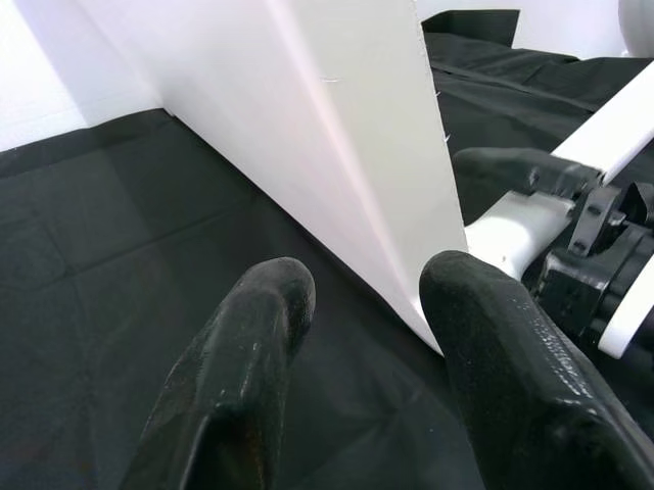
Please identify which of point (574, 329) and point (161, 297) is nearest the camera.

point (574, 329)

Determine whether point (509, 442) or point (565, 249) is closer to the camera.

point (509, 442)

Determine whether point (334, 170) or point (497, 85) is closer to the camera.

point (334, 170)

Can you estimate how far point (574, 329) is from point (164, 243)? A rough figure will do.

272 millimeters

